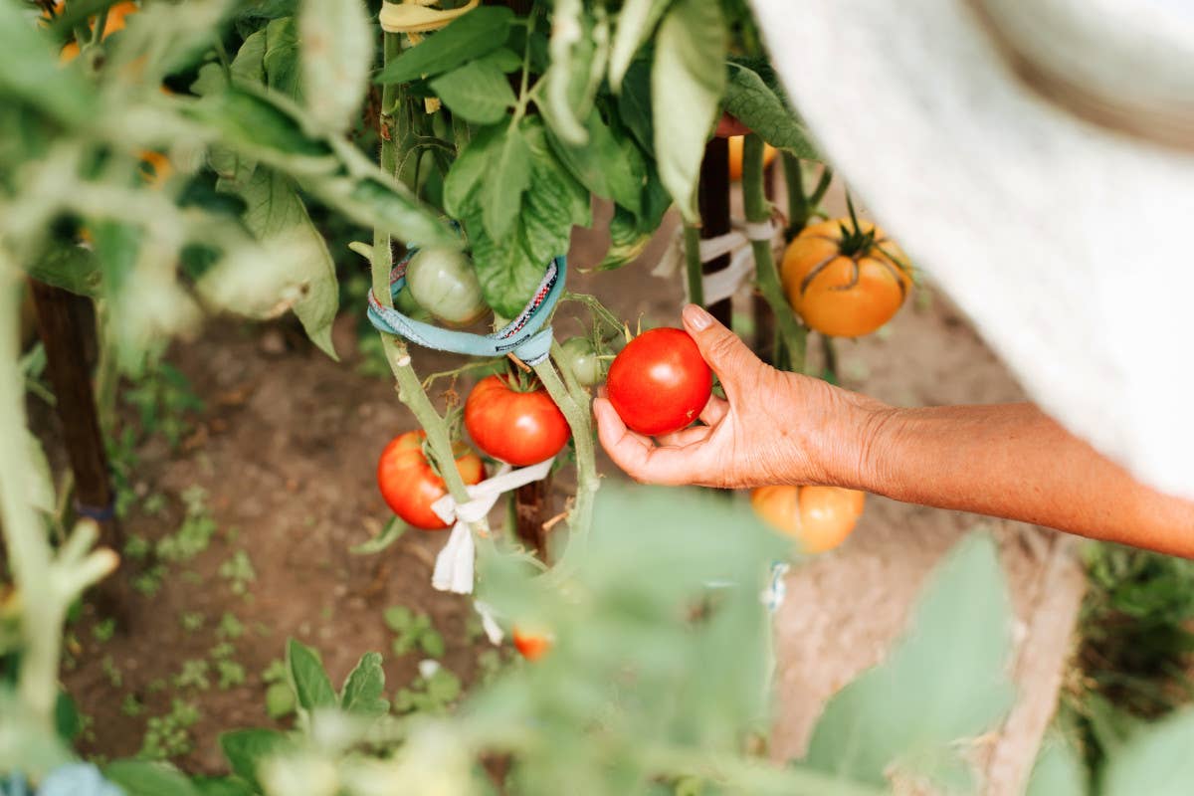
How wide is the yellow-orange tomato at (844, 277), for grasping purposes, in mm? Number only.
90
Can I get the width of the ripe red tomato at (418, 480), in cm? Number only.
6.9
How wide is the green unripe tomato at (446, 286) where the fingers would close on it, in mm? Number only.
51
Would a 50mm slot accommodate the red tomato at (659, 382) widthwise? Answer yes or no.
no
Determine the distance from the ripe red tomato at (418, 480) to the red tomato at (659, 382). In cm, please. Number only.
19.5
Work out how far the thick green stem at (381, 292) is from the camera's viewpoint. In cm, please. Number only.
76.5
